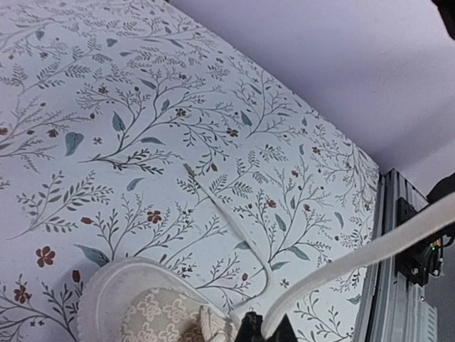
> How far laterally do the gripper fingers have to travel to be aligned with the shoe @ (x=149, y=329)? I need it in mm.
71 to the left
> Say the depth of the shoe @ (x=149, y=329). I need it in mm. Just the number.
147
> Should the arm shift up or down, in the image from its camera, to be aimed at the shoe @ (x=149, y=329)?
down
